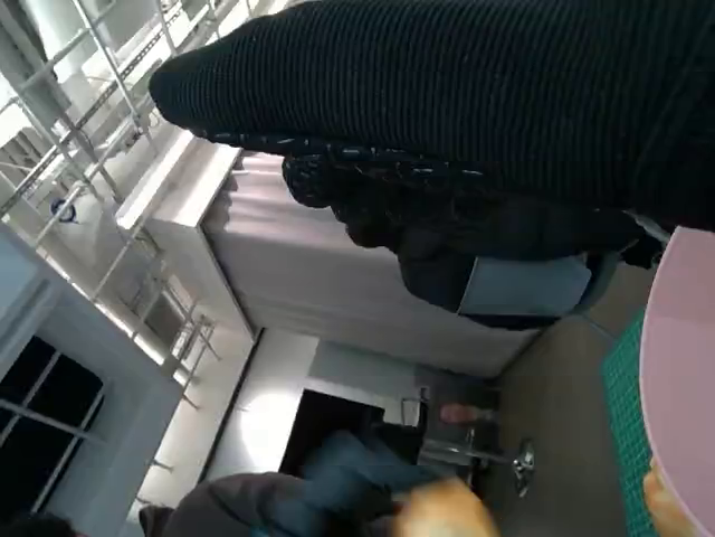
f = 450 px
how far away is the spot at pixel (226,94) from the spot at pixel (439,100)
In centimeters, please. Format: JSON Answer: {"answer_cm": 3.4}
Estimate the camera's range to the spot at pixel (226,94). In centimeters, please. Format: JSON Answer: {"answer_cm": 7.0}
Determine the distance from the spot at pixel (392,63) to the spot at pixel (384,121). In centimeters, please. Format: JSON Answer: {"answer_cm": 0.7}
